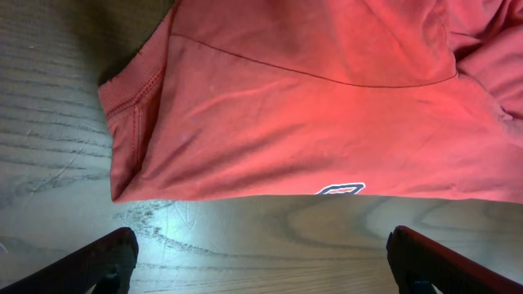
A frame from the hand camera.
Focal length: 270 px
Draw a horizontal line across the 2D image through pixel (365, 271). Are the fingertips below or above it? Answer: Above
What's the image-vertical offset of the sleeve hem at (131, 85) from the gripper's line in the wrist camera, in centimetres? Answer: Up: 4 centimeters
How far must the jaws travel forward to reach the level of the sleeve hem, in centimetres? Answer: Approximately 8 centimeters
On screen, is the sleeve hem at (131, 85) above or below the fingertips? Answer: Above
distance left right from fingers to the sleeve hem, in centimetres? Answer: Left: 8 centimeters
